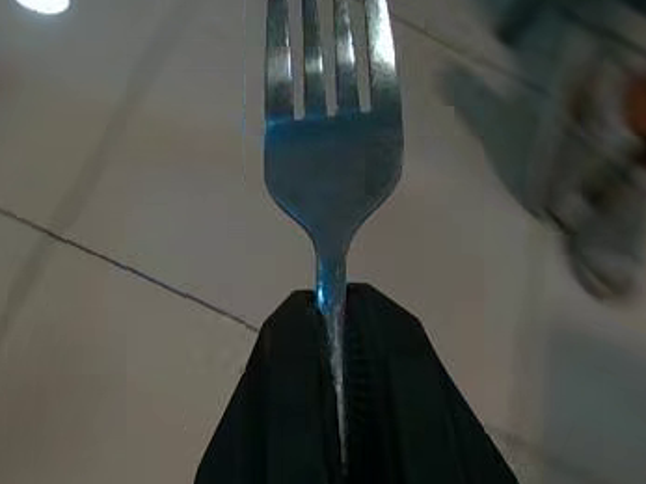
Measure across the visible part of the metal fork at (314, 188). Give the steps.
Actual size ≈ 2.0 cm
Endpoints: (269, 188), (391, 188)
Size in the image = 391 - 269 = 122 px
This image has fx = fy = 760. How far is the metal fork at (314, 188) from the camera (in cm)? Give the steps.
Depth = focal length × actual size / size in the image = 760 × 2.0 / 122 = 12.5 cm
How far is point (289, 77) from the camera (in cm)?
13.4
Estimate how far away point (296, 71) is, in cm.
13.6
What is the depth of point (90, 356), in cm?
79.6
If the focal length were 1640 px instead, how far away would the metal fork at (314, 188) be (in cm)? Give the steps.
Depth = focal length × actual size / size in the image = 1640 × 2.0 / 122 = 26.9 cm
